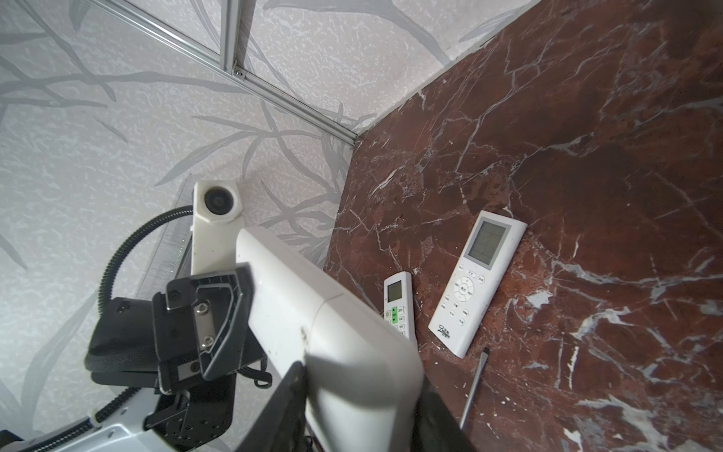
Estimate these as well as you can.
the white remote control seen at 495,236 offset left or right: Right: 16 cm.
tool tip to the white remote control seen at 495,236 along axis: 19 cm.
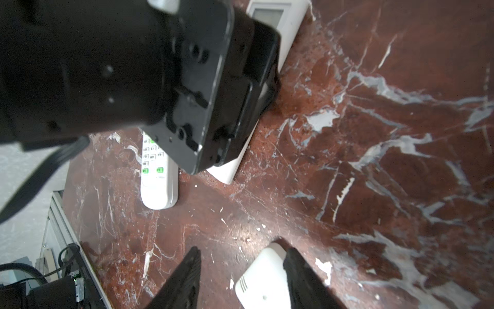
the remote seen at 160,169 offset left or right: Left: 9 cm.
tool tip to the remote seen at 160,169 along axis: 12 cm.
